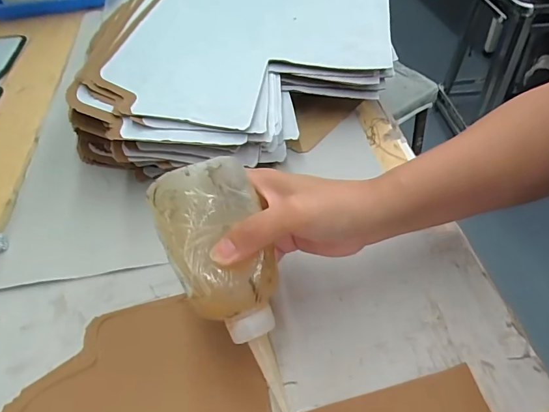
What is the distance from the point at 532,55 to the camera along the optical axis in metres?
1.39

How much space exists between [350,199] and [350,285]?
9.2 cm

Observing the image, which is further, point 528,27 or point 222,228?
point 528,27

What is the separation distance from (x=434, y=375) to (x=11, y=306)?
1.066ft

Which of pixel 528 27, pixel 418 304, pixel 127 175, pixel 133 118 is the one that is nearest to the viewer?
pixel 418 304

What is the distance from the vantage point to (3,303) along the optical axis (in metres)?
0.36

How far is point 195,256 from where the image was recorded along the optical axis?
26.9 cm

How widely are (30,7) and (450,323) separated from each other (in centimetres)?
79.0

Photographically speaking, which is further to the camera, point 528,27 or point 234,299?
point 528,27

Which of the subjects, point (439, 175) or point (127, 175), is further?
point (127, 175)

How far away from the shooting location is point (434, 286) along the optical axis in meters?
0.34

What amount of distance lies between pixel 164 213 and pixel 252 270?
64 millimetres

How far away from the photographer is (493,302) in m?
0.32

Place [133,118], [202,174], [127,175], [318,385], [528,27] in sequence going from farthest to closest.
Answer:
1. [528,27]
2. [127,175]
3. [133,118]
4. [318,385]
5. [202,174]

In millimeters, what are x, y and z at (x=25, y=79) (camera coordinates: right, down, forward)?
(-339, -173, 605)

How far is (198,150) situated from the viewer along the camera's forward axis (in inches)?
15.86

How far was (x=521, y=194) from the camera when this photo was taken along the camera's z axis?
331 mm

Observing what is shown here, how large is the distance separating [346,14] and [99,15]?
1.322 ft

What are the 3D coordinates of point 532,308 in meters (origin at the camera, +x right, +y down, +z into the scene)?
(0.763, 0.301, 1.280)

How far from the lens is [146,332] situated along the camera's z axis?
0.34 m

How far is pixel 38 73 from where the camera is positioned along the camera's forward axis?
617mm

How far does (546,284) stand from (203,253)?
1317 mm

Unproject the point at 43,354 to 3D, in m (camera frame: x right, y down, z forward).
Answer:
(-0.168, 0.109, 0.332)
